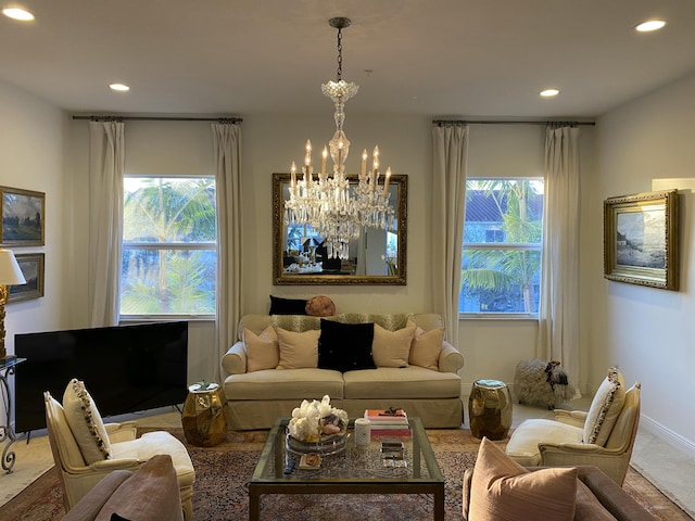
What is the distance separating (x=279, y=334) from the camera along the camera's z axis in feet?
14.8

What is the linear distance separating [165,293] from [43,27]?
111 inches

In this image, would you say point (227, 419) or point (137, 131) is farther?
point (137, 131)

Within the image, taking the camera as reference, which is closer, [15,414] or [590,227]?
[15,414]

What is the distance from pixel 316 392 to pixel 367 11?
9.44 feet

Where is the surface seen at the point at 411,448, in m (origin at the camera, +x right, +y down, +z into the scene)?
(0.38, 1.12, 2.93)

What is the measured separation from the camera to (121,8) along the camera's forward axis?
271cm

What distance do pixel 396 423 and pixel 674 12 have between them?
2894 mm

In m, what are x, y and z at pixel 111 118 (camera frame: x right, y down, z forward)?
(-2.36, -1.42, 4.95)

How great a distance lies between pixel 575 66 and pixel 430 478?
3009mm

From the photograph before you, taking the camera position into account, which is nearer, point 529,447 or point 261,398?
point 529,447

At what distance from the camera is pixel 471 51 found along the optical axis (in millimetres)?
3328

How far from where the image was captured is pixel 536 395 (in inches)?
185

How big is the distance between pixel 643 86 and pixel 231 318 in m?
4.21

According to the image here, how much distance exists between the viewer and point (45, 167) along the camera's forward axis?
4.56 metres

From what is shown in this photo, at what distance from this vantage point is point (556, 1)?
2.61m

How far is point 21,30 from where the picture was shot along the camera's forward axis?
301 cm

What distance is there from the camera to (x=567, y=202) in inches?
200

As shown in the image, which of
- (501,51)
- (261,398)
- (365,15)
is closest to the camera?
(365,15)

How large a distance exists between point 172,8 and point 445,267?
11.0 feet

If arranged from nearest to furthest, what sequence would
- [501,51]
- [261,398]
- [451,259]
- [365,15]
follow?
[365,15]
[501,51]
[261,398]
[451,259]

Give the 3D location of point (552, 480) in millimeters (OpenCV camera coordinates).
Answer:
(628, 675, 1518)

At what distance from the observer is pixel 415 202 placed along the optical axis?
516 centimetres
